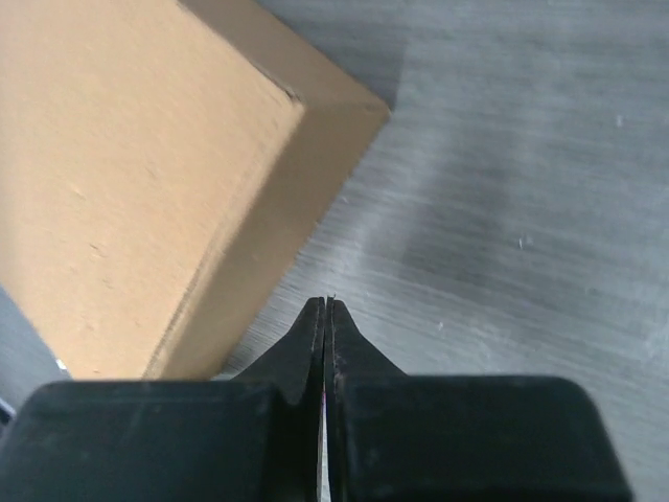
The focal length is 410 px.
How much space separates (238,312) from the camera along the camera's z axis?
187 mm

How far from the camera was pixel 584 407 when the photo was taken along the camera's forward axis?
0.108ft

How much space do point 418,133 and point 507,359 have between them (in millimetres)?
94

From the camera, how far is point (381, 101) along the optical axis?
0.494 ft

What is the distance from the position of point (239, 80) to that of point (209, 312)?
88 mm

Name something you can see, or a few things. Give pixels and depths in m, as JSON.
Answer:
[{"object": "box", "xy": [136, 157], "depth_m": 0.137}]

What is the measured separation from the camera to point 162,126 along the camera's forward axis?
12.8 centimetres

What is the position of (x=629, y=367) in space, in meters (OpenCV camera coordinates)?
(0.103, 0.038, 0.140)

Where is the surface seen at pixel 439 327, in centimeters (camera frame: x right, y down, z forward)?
(4.6, 3.0, 17.0)

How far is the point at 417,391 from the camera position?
34 mm

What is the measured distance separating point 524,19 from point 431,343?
122 mm

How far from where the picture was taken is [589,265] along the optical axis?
137 millimetres

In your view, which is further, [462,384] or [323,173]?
[323,173]

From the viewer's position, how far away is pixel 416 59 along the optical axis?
0.480ft

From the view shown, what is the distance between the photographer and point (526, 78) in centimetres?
13.2

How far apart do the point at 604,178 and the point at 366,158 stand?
0.082 m

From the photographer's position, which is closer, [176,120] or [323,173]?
[176,120]

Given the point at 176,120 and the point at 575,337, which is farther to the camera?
the point at 575,337
